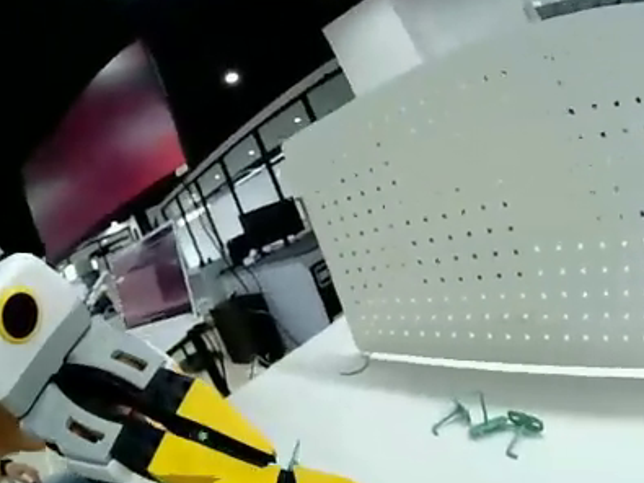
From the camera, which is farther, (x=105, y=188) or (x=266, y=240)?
(x=266, y=240)

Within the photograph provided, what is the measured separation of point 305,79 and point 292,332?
305.4 cm

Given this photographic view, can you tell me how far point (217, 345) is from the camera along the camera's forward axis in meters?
3.439

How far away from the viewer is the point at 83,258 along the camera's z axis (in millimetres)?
4456

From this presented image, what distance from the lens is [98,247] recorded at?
4726 mm

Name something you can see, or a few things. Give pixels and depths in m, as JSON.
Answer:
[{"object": "white perforated mounting board", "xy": [574, 214], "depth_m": 0.277}]

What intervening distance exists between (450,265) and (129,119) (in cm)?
66.4

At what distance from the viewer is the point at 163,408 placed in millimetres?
126

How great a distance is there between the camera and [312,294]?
2.352 m

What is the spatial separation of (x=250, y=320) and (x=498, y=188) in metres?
2.436

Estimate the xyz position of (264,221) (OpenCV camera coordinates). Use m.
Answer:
(-0.500, -0.186, 3.035)

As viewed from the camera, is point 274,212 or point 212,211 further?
point 212,211

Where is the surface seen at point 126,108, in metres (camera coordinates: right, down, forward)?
(-0.401, -0.306, 0.616)

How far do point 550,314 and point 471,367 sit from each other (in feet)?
0.458

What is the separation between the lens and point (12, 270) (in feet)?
0.365

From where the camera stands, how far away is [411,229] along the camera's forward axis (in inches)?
16.62

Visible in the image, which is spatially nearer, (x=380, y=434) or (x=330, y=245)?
(x=380, y=434)

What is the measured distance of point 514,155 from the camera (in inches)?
12.06
